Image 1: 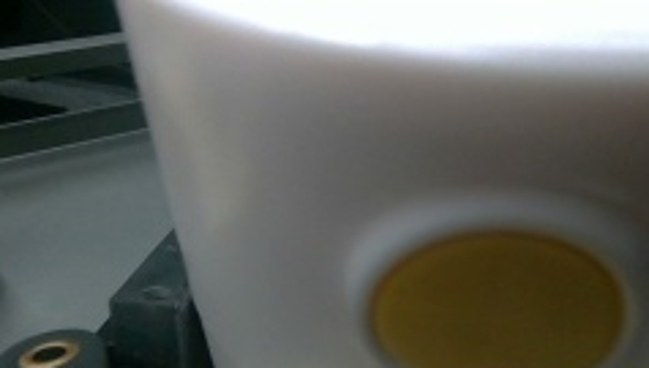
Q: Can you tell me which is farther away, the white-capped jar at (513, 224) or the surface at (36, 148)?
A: the surface at (36, 148)
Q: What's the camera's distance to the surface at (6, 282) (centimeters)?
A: roughly 25.8 centimeters
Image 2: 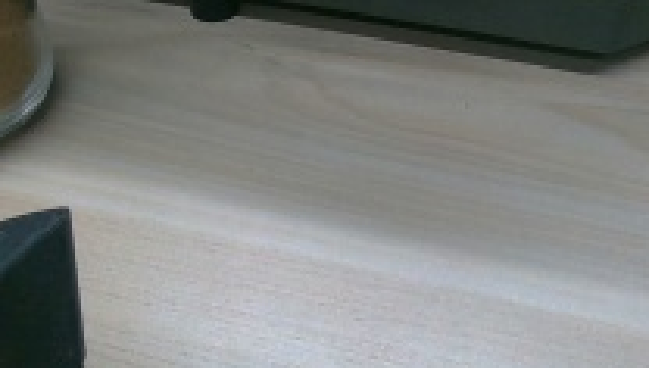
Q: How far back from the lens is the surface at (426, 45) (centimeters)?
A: roughly 23.7 centimeters
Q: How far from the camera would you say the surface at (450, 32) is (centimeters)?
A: roughly 23.4 centimeters
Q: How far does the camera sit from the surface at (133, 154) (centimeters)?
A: roughly 19.6 centimeters
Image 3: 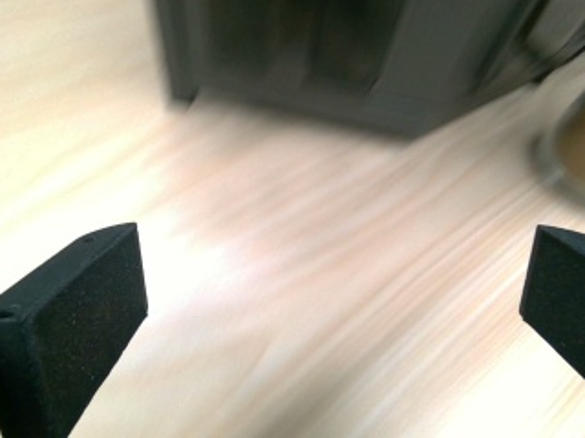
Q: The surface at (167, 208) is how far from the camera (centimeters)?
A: roughly 22.6 centimeters
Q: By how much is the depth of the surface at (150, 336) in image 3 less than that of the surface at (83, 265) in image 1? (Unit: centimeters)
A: 8.1 centimeters
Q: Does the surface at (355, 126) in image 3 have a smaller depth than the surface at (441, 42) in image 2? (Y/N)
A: N
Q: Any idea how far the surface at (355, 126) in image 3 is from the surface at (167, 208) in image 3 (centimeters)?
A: roughly 14.1 centimeters
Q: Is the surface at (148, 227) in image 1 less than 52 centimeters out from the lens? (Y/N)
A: Y
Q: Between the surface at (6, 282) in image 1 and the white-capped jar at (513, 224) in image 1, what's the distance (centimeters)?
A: roughly 26.2 centimeters
